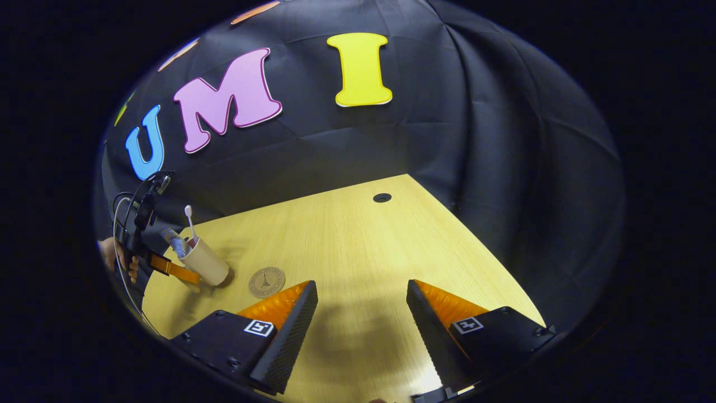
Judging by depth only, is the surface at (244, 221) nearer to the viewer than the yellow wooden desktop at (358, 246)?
nope
